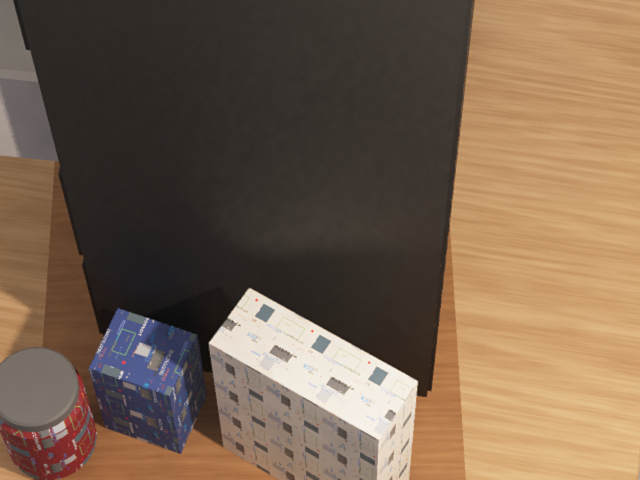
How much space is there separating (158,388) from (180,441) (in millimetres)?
104

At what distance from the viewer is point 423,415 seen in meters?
1.619

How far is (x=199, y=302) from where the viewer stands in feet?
4.997

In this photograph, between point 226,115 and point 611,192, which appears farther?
point 611,192

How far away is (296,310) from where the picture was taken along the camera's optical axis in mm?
1512

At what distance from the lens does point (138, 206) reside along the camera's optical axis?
1394 mm

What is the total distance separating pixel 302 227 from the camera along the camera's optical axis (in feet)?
4.556

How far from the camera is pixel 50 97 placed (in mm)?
1275

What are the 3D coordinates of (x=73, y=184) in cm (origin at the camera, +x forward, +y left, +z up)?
(137.8, 19.0, 4.3)

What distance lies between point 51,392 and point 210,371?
0.185m

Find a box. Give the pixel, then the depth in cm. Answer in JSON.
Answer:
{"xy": [149, 380], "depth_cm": 150.0}

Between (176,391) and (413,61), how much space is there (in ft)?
1.487

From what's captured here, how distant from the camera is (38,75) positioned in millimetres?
1252

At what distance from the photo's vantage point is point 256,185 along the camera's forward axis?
4.406 feet

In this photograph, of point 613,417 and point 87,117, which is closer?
point 87,117

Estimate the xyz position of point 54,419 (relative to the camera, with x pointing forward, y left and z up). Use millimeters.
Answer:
(1494, 222, -150)

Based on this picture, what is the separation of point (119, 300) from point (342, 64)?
1.409 feet
